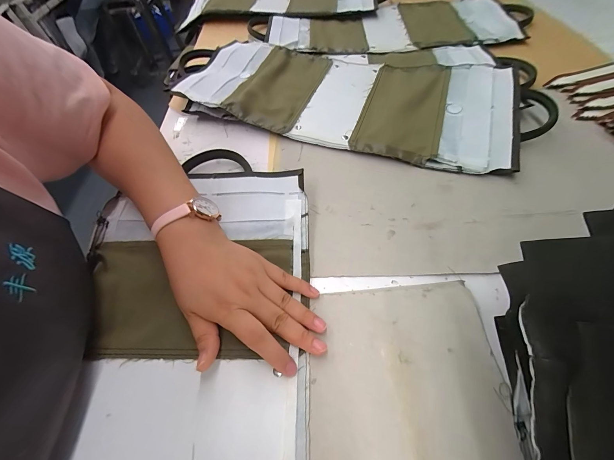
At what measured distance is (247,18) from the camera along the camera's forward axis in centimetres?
65.5

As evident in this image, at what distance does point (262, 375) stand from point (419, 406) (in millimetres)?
128

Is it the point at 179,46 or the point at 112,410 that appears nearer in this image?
the point at 112,410

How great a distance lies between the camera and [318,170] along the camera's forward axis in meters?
0.369

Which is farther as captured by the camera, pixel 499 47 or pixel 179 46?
pixel 179 46

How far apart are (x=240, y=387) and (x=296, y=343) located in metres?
0.057

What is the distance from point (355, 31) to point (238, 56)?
302 millimetres

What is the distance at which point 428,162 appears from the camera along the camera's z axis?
1.204ft

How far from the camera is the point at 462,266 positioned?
0.282 meters

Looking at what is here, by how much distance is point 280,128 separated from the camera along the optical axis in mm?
415

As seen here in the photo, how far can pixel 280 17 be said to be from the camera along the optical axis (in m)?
0.659

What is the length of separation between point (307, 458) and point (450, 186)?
32.3 cm

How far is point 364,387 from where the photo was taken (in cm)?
22.5

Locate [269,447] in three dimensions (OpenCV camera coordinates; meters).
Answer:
(-0.028, 0.164, 0.207)

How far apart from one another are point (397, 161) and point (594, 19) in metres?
1.059

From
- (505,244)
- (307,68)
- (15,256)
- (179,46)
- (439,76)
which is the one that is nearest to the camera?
(15,256)

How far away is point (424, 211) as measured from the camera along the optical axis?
1.064 ft

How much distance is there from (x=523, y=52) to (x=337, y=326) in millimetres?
673

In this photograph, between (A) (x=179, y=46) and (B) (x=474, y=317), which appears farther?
(A) (x=179, y=46)

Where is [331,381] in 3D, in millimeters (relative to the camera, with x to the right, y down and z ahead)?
(21, 127, 230)

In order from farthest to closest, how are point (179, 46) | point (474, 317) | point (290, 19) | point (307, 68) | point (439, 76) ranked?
point (179, 46), point (290, 19), point (307, 68), point (439, 76), point (474, 317)

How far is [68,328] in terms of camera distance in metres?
0.202

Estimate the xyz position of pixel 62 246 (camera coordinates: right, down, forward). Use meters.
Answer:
(-0.196, 0.014, 0.222)
